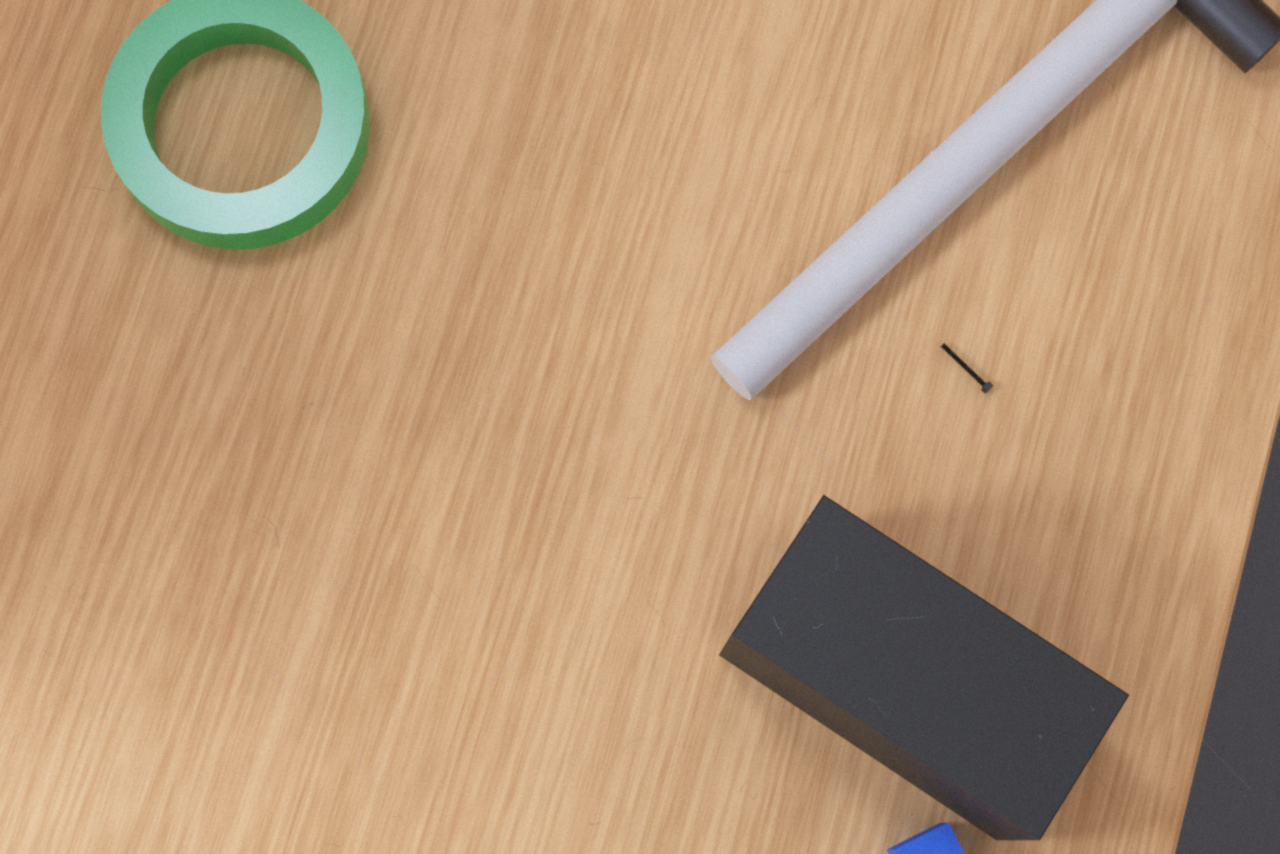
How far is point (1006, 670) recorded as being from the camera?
0.79 m

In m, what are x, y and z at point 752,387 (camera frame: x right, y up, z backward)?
(0.047, 0.016, -0.876)

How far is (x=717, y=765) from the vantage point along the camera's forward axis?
86.6cm

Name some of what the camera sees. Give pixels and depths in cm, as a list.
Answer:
- box (924, 675): 78.5 cm

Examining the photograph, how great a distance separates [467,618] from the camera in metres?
0.88

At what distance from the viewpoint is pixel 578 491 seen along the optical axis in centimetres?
88.7

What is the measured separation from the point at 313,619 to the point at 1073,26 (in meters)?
0.41

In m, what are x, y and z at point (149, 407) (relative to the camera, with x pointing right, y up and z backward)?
(-0.207, 0.008, -0.891)

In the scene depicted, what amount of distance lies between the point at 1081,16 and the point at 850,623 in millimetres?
301

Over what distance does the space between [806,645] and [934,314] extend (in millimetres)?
187

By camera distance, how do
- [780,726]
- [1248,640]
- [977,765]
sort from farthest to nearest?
[1248,640] → [780,726] → [977,765]

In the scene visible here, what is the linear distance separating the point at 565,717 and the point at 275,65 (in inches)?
12.22

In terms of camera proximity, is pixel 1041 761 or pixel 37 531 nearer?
pixel 1041 761

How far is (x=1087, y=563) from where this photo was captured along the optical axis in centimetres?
88.5

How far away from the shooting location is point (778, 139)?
3.013 ft

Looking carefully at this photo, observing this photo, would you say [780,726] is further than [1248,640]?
No

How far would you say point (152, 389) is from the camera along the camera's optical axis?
2.928 feet

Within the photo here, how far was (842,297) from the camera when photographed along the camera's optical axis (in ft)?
2.89
